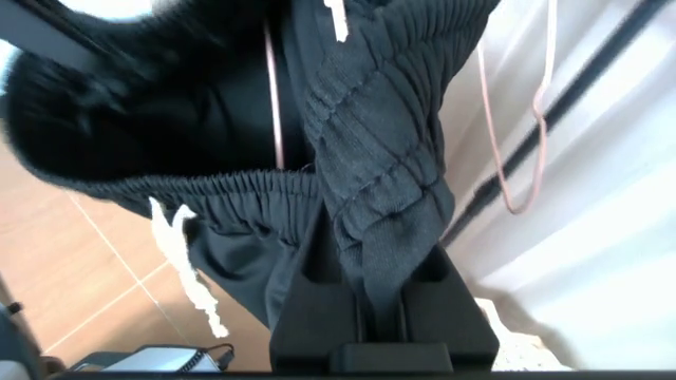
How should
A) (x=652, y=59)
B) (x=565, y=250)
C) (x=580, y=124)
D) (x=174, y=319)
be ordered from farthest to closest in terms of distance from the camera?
(x=174, y=319)
(x=565, y=250)
(x=580, y=124)
(x=652, y=59)

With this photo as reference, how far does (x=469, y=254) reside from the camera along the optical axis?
3.737ft

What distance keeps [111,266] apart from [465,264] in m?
1.22

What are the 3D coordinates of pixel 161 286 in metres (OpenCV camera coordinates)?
(-0.599, 0.319, 1.147)

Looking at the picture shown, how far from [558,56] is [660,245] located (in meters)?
0.45

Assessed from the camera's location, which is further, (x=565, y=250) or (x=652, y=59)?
(x=565, y=250)

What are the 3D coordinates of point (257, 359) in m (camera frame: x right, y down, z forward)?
(-0.260, 0.539, 1.094)

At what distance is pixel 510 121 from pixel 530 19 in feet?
0.72

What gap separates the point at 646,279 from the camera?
75.2 cm

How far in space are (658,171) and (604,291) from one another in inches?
15.06

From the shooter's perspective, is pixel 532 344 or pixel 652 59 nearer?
pixel 652 59

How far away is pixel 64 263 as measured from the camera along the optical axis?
1135mm

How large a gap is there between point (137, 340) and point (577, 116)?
1.31 metres

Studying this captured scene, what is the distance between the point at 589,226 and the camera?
77.8 cm

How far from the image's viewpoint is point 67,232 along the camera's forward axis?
3.915ft

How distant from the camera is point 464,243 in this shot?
1.12m

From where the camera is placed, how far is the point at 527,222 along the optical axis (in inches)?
35.42

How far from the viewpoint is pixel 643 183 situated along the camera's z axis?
0.65 metres

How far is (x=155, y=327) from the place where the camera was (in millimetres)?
1077

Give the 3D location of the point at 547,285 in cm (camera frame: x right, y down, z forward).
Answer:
(60.7, 26.8, 97.7)

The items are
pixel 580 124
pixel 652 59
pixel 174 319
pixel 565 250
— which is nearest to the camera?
pixel 652 59

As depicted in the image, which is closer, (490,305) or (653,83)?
(653,83)

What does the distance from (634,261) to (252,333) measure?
1.07m
